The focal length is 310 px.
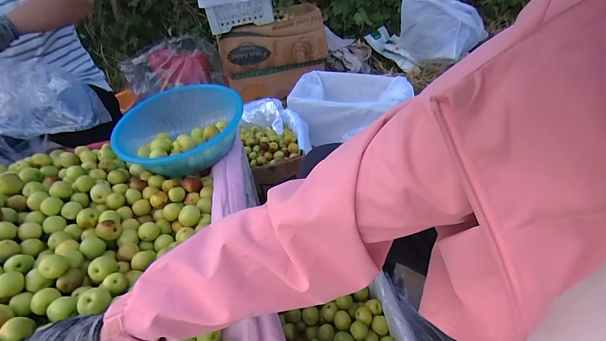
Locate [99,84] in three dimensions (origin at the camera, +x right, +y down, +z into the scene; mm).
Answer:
(-784, -330, 1194)

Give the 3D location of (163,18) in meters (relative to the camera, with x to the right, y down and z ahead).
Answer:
(-0.918, -0.998, 2.038)

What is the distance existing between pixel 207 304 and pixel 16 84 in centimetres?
86.6

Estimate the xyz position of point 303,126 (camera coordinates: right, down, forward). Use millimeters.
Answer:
(1, -159, 1127)

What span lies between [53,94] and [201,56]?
95.8cm

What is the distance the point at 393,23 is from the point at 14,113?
2288mm

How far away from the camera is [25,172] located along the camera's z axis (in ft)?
1.98

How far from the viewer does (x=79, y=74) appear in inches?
44.48

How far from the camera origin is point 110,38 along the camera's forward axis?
1912 millimetres

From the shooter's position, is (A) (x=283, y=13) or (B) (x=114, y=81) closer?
(A) (x=283, y=13)

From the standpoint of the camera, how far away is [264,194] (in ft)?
3.48

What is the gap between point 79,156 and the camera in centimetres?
70.3

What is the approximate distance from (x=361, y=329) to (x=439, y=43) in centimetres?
176.3

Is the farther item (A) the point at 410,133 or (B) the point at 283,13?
(B) the point at 283,13

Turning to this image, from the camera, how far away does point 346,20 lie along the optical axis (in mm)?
2174

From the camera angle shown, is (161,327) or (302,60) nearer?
(161,327)

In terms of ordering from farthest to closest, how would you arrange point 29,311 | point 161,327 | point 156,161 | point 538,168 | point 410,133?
point 156,161, point 29,311, point 161,327, point 410,133, point 538,168

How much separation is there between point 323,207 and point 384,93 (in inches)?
43.82

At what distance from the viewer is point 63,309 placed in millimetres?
417

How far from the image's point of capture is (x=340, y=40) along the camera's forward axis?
76.10 inches

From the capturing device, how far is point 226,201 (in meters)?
0.59

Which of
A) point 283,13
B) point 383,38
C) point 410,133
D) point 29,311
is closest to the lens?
point 410,133

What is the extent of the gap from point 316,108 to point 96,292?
3.234ft
